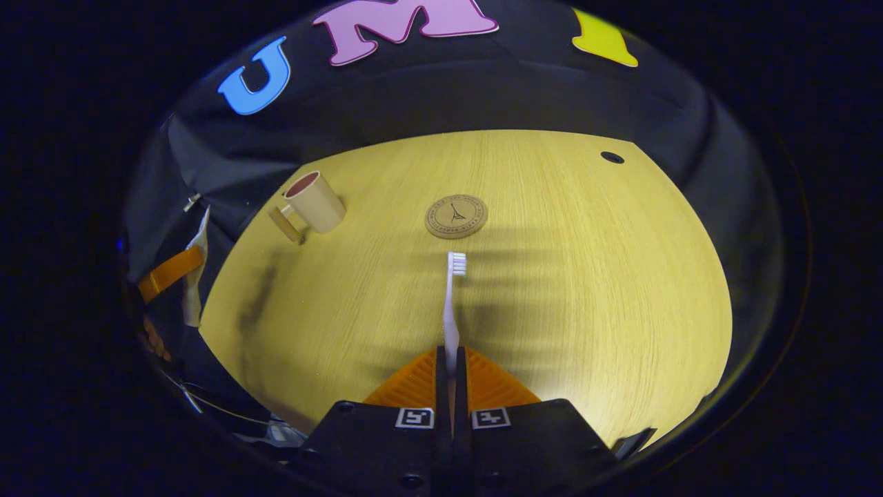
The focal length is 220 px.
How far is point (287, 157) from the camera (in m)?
0.58
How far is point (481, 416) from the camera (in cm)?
6.2
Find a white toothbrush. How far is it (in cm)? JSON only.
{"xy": [451, 333], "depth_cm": 14.8}
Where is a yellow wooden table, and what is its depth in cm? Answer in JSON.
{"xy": [586, 276], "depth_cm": 23.0}
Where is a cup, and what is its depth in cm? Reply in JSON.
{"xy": [314, 201], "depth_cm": 31.4}
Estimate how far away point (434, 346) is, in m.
0.23
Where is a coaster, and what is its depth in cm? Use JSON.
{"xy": [456, 216], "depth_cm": 33.0}
